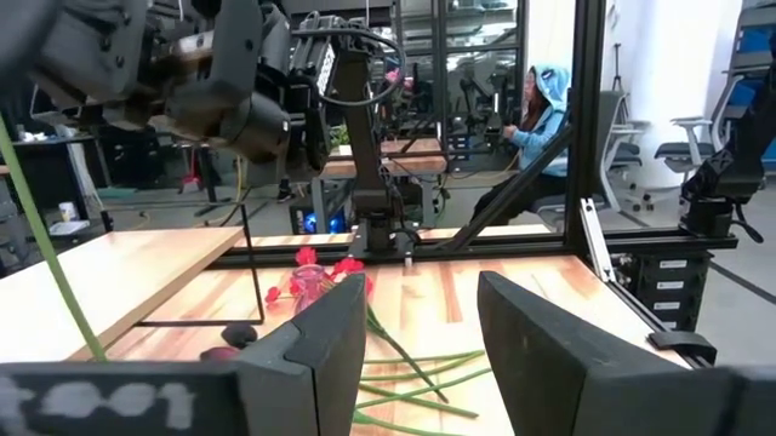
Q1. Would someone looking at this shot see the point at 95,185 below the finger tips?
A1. no

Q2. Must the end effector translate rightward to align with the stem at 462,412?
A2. yes

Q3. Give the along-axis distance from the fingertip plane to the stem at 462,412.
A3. 19.8 cm

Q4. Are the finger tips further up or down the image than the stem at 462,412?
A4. up

